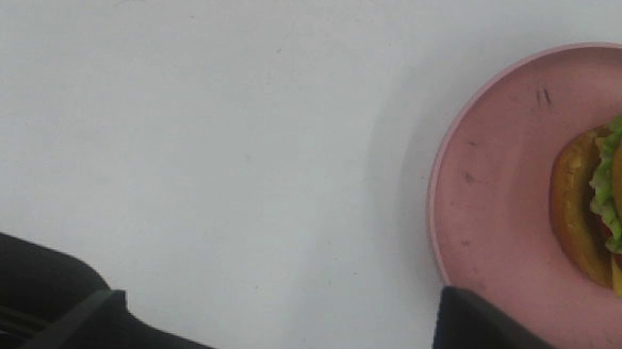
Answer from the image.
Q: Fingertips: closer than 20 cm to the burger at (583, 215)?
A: no
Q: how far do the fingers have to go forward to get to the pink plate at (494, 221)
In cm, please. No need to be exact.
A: 18
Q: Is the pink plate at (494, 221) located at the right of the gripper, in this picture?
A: yes
